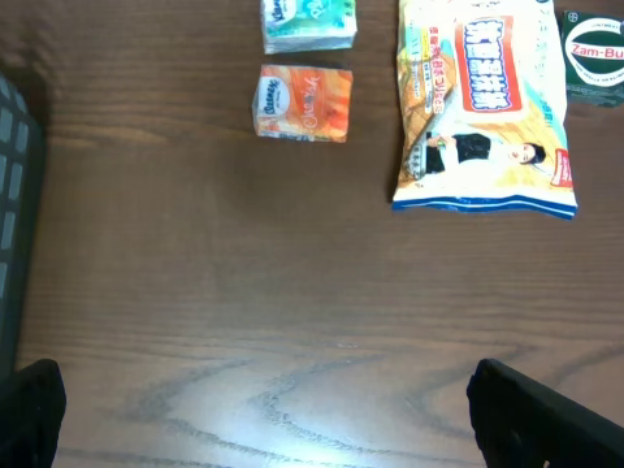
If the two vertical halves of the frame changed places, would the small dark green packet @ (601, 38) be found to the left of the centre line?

Yes.

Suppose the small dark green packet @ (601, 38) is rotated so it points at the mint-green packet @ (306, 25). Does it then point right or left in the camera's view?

Left.

